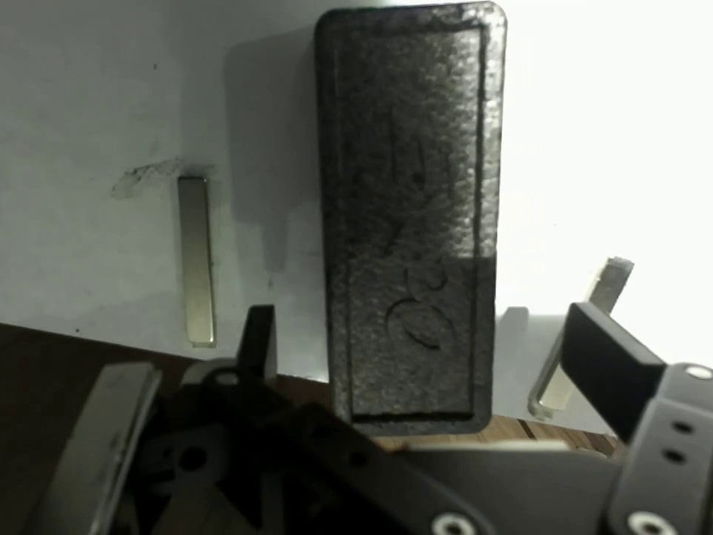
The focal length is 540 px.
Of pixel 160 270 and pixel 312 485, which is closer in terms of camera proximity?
pixel 312 485

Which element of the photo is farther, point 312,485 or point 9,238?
point 9,238

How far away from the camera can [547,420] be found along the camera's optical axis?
0.195 metres

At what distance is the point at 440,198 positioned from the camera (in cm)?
15.1

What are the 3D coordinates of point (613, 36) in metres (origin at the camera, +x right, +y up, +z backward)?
(0.078, 0.070, -0.171)

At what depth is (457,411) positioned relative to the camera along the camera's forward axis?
0.534ft

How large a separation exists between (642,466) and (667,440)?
0.44 inches

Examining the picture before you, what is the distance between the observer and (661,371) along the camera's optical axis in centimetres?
12.8

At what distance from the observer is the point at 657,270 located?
0.610ft

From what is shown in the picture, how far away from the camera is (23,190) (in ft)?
0.607

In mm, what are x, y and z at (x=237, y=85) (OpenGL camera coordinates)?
(-39, 60, -177)

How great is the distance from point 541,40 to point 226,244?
12.0 cm

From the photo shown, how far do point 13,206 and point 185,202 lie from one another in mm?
63

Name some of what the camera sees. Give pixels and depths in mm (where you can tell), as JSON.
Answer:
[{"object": "duster", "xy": [411, 215]}, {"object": "white panel", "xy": [44, 244], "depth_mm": 189}]

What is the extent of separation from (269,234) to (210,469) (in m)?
0.091

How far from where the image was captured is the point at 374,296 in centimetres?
15.7

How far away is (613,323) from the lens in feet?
0.480
